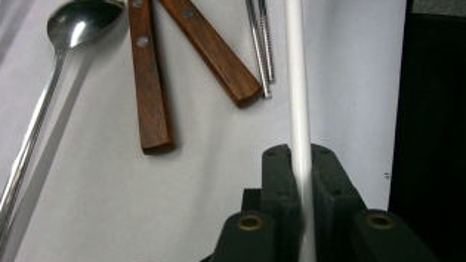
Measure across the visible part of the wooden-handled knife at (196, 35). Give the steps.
Physical span: about 1.4 cm
Endpoints: (189, 41), (210, 25)
Apparent span = sqrt((210 - 189)^2 + (41 - 25)^2) = 26 px
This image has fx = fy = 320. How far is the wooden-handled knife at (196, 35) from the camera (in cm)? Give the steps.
Depth = focal length * physical span / apparent span = 320 * 1.4 / 26 = 17.2 cm
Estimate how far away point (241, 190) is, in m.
0.15
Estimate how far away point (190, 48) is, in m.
0.18
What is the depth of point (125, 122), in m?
0.17
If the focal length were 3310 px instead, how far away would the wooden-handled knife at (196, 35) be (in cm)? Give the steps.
Depth = focal length * physical span / apparent span = 3310 * 1.4 / 26 = 178.2 cm
